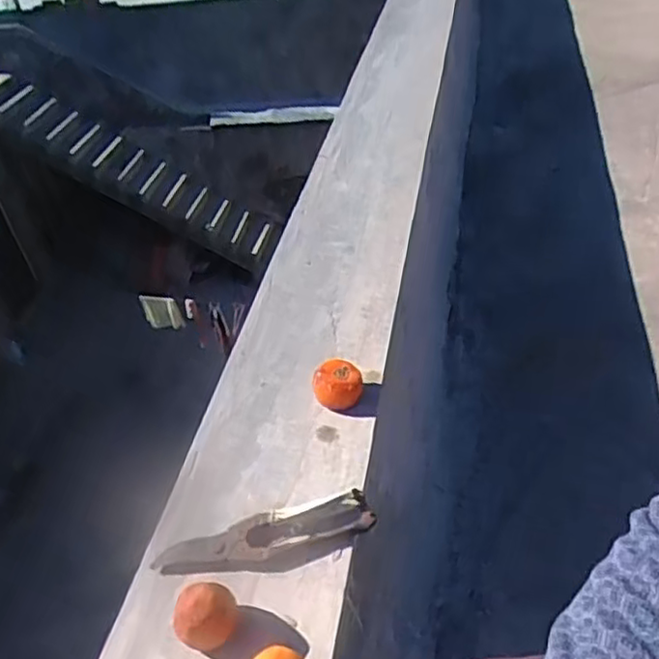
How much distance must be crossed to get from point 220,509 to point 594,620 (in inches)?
15.21

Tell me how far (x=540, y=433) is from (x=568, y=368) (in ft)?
0.57

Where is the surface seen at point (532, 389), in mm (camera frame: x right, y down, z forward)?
(344, 102, 1154)

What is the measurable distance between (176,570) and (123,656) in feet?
0.26

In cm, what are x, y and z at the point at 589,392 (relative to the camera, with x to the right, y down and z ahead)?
(43.8, 10.6, 114.7)

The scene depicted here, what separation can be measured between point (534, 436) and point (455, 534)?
224 millimetres

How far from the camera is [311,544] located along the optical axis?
0.61 m

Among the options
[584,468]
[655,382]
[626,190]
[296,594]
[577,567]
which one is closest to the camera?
[296,594]

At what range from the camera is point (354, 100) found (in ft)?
4.61

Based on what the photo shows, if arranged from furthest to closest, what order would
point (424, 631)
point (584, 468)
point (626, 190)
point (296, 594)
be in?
point (626, 190), point (584, 468), point (424, 631), point (296, 594)

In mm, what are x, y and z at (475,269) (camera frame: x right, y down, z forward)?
(308, -127, 1433)

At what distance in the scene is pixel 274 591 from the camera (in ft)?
1.93

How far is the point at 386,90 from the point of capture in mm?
1403

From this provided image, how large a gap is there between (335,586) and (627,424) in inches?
27.52

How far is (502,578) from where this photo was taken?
2.997 ft

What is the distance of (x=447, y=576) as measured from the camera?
0.90m

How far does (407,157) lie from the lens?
3.734 ft

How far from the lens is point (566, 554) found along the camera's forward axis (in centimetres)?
94.4

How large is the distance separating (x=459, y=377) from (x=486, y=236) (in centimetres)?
47.6

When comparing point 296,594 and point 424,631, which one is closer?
point 296,594

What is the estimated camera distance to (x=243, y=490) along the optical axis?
0.67 meters

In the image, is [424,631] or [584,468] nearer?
[424,631]
